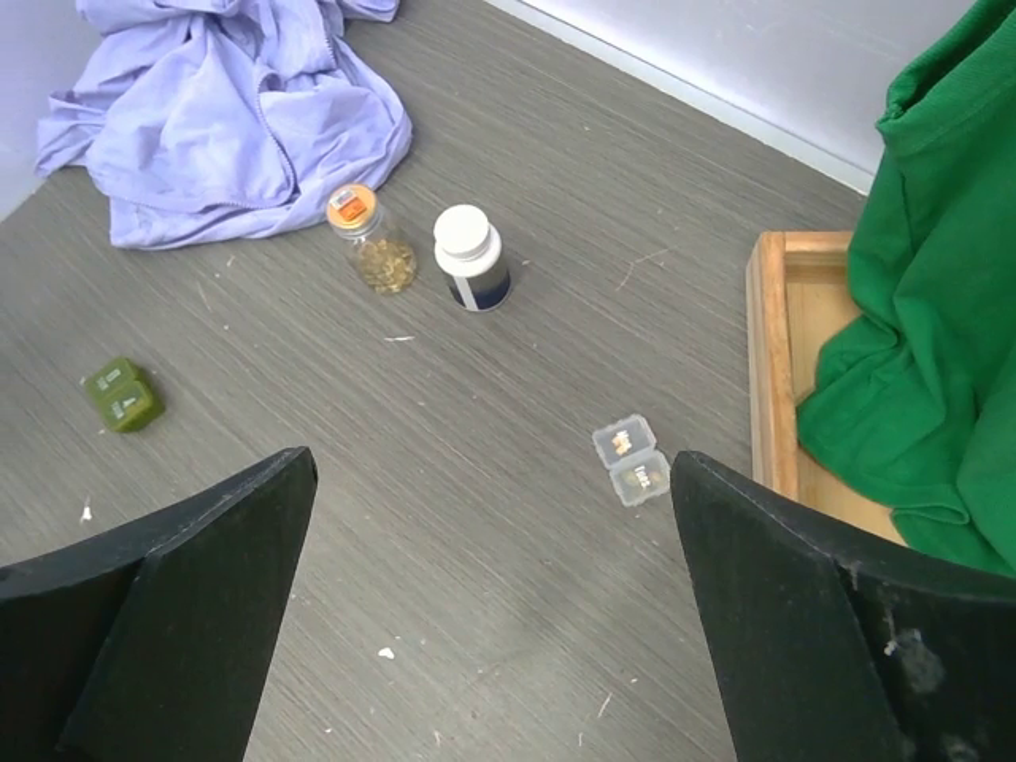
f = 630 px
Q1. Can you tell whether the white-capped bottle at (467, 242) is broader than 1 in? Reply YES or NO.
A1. YES

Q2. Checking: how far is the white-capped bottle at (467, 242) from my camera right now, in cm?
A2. I'd estimate 43.8 cm.

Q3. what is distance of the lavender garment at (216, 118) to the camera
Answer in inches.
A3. Around 21.9 in.

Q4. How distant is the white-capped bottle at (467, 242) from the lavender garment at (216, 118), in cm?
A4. It comes to 29.7 cm.

